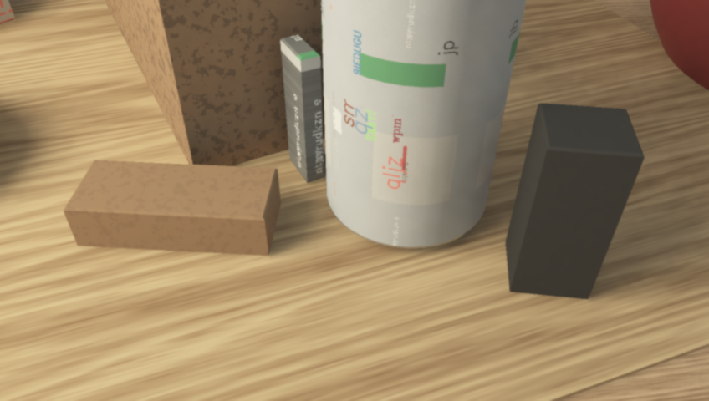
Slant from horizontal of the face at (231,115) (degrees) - 90°
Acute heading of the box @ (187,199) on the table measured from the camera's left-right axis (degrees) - 4°
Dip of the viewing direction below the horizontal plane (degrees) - 41°
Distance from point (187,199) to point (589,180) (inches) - 5.5 in
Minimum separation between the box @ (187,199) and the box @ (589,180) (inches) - 3.5 in
